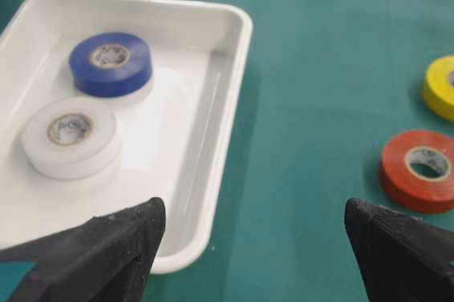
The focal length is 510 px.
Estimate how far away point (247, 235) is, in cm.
39.0
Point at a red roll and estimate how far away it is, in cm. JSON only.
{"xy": [435, 191], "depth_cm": 39.6}
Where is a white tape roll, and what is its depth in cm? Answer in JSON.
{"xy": [72, 136], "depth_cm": 42.2}
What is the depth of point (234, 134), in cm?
45.2
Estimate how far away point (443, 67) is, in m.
0.486
